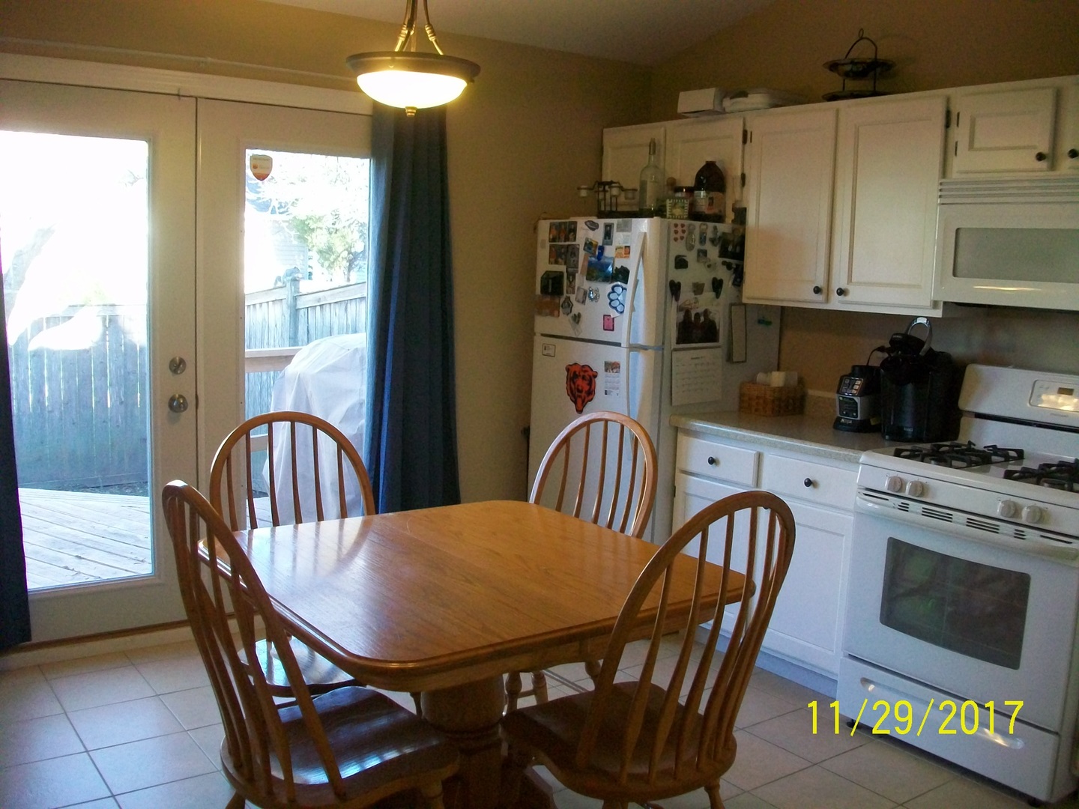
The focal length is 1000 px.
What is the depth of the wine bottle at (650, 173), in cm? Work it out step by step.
Opposite edges: (654, 139), (649, 217)
Real span ≈ 31.8 cm
Span in the image = sqrt((654 - 649)^2 + (217 - 139)^2) = 78 px
Depth = focal length * real span / span in the image = 1000 * 31.8 / 78 = 407.7 cm
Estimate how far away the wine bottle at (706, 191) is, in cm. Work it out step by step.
Opposite edges: (713, 160), (707, 221)
Real span ≈ 23.8 cm
Span in the image = sqrt((713 - 707)^2 + (221 - 160)^2) = 61 px
Depth = focal length * real span / span in the image = 1000 * 23.8 / 61 = 390.2 cm
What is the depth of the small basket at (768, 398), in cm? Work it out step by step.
Opposite edges: (739, 397), (804, 401)
Real span ≈ 27.6 cm
Span in the image = sqrt((804 - 739)^2 + (401 - 397)^2) = 65 px
Depth = focal length * real span / span in the image = 1000 * 27.6 / 65 = 424.6 cm
